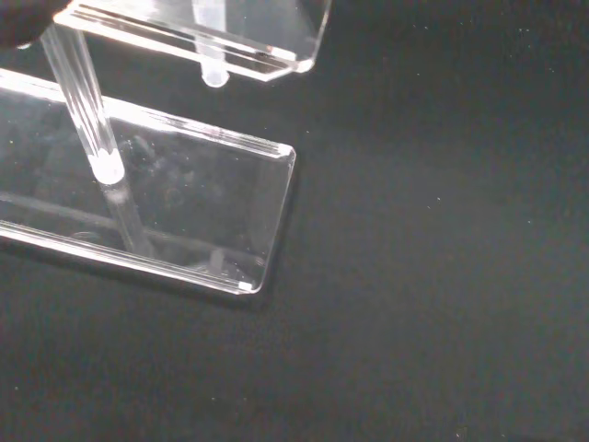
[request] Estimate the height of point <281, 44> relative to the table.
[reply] 0.180 m
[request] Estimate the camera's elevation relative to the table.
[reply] 0.302 m
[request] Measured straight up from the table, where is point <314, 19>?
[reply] 0.181 m
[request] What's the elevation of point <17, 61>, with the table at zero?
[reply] 0.000 m
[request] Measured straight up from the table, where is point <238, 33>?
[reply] 0.179 m
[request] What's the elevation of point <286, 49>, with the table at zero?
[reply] 0.180 m
